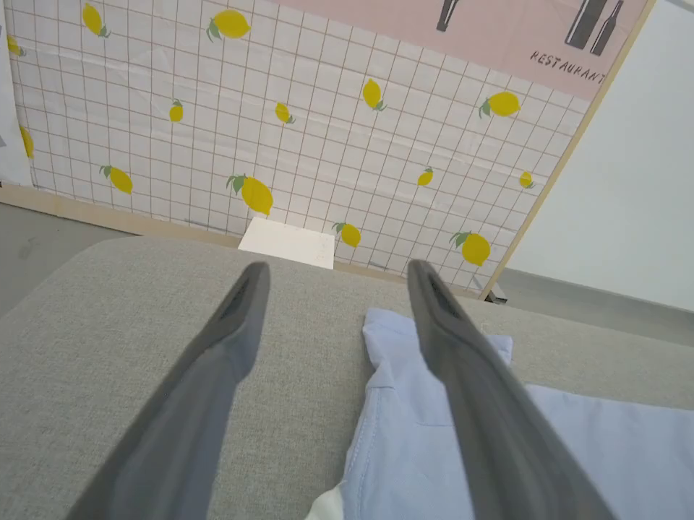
distance from the garment at pixel (620, 456) to the lemon-print screen at pixel (296, 109) (mm): 706
Euclidean distance point (264, 214) to point (682, 198) (mm): 1155
farther target (the lemon-print screen at pixel (296, 109), the garment at pixel (620, 456)): lemon-print screen
3D distance between point (669, 436) and point (554, 339) (mm): 122
depth difference (point (619, 323) farther than point (264, 214)) (mm): 274
